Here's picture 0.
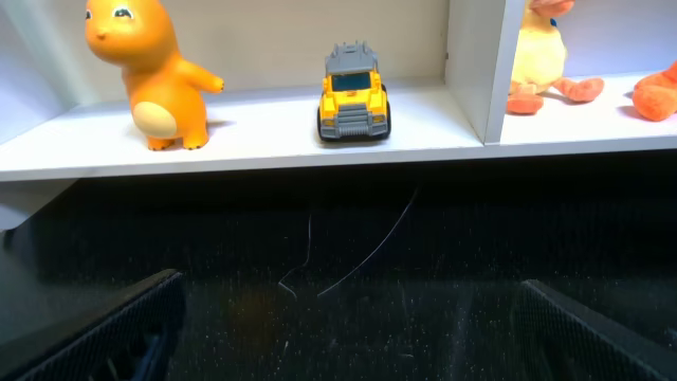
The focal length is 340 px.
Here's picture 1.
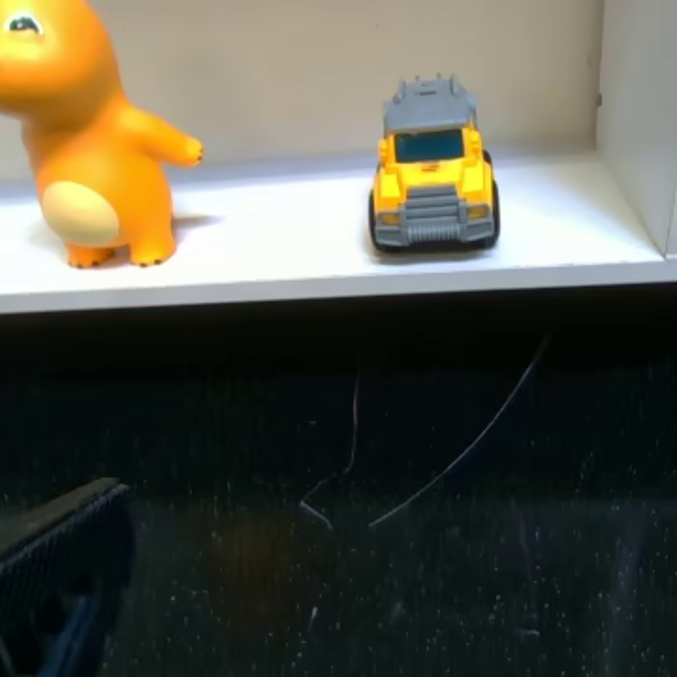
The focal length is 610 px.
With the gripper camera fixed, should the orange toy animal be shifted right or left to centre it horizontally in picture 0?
left
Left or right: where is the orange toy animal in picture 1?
left
